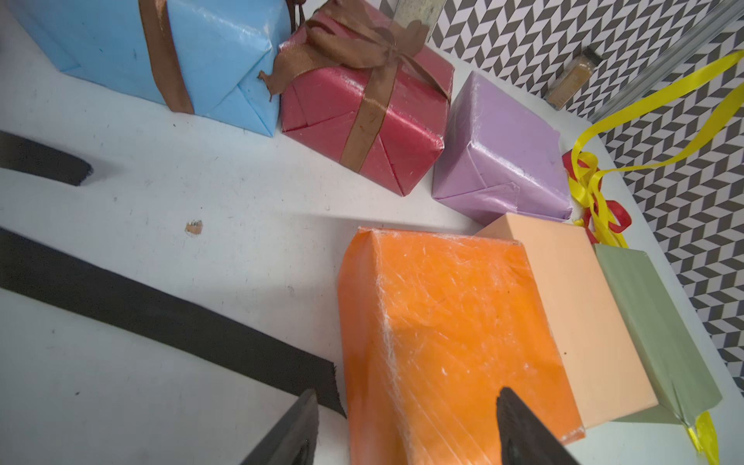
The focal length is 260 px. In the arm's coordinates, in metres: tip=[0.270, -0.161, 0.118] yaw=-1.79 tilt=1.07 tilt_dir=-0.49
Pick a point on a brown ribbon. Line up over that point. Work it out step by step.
Brown ribbon: pixel (383, 47)
Spot straight below the gripper: (322, 399)
Gap right in the picture: about 0.001 m
Gap up in the picture: about 0.249 m
Picture right, in the arm's axes = (cos(yaw), sin(yaw)) = (cos(-1.79), sin(-1.79)) = (-0.217, -0.976)
Picture up, in the arm's axes = (-sin(yaw), cos(yaw)) = (0.976, -0.217)
Move = gap right * picture right + gap up * picture up = 0.001 * (-0.217, -0.976) + 0.249 * (0.976, -0.217) = (0.243, -0.055) m
Target = tip + move = (0.270, -0.161) + (0.243, -0.055) = (0.513, -0.216) m
Length of the move = sqrt(0.243^2 + (-0.055)^2) = 0.249 m
Lined up before the move (within 0.02 m)? 0.249 >= 0.02, so no
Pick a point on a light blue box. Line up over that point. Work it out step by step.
Light blue box: pixel (228, 34)
Spot straight below the gripper: (322, 399)
Gap right in the picture: about -0.104 m
Gap up in the picture: about 0.193 m
Picture right, in the arm's axes = (cos(yaw), sin(yaw)) = (cos(-1.79), sin(-1.79)) = (-0.217, -0.976)
Picture up, in the arm's axes = (-sin(yaw), cos(yaw)) = (0.976, -0.217)
Move = gap right * picture right + gap up * picture up = -0.104 * (-0.217, -0.976) + 0.193 * (0.976, -0.217) = (0.211, 0.060) m
Target = tip + move = (0.270, -0.161) + (0.211, 0.060) = (0.481, -0.101) m
Length of the move = sqrt(0.211^2 + 0.060^2) = 0.219 m
Lined up before the move (within 0.02 m)? 0.219 >= 0.02, so no
